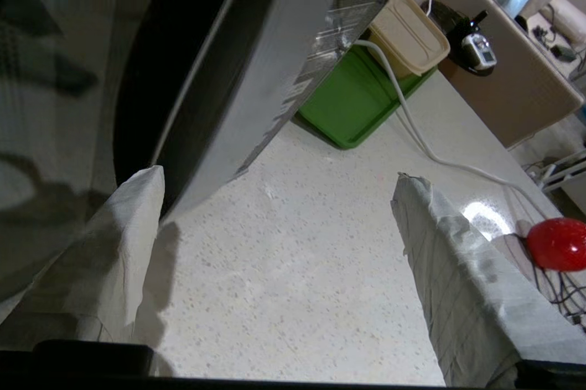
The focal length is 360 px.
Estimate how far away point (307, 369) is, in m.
0.29
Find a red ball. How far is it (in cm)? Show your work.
Location: (563, 242)
Edges: (563, 217), (563, 270)
Apparent size = 270 - 217 = 53 px
Actual size ≈ 6.7 cm
Distance = focal length · actual size / apparent size = 360 · 6.7 / 53 = 45.5 cm
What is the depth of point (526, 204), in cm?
52.5
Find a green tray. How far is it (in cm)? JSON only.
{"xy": [352, 103], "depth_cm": 43.9}
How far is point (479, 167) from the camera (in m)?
0.51
